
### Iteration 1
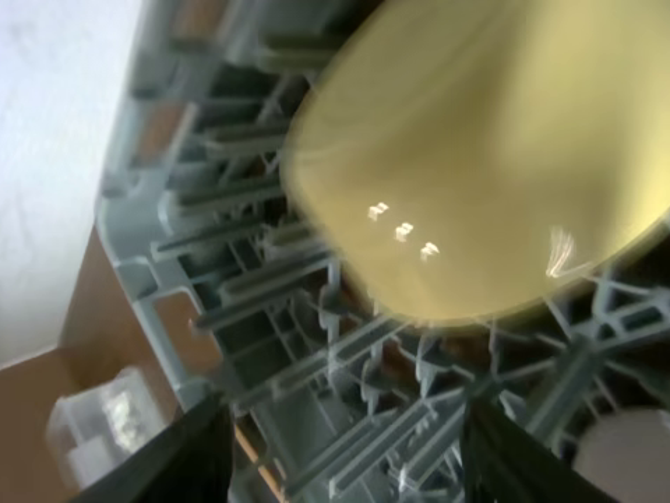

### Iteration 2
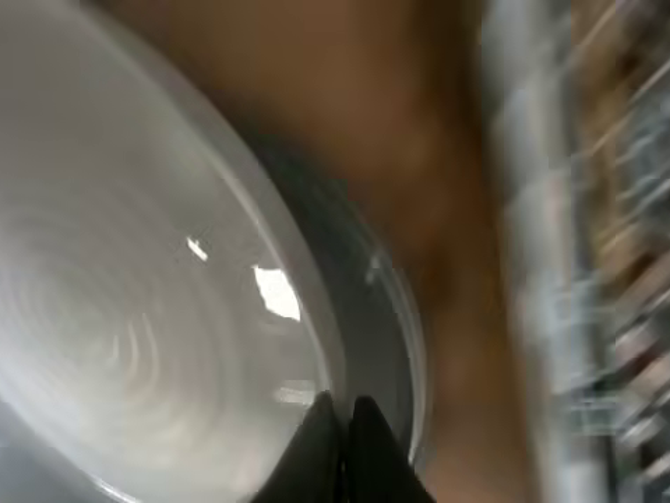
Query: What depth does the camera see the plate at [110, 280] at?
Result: 15.1 cm
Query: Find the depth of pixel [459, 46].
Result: 24.6 cm
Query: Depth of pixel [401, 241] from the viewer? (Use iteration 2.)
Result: 27.1 cm
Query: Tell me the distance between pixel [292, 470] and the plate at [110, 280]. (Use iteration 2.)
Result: 11.4 cm
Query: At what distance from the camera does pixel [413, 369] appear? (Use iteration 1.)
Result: 26.5 cm
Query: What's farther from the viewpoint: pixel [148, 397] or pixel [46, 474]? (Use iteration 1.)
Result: Pixel [46, 474]
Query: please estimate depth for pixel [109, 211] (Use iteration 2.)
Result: 14.3 cm
